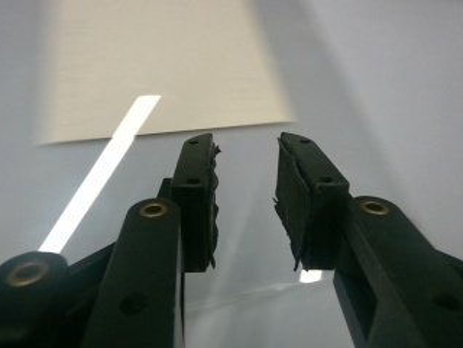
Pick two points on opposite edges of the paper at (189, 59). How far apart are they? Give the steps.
Physical size ≈ 13.8 cm
Endpoints: (46, 72), (270, 53)
Size in the image = √((270 − 46)² + (72 − 53)²) = 225 px
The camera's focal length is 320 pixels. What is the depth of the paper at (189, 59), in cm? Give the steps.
Depth = focal length × physical size / size in the image = 320 × 13.8 / 225 = 19.6 cm
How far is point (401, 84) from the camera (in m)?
0.22
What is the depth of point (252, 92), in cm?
19.3
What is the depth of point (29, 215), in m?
0.14
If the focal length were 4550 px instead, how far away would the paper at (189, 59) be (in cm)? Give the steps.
Depth = focal length × physical size / size in the image = 4550 × 13.8 / 225 = 279.1 cm
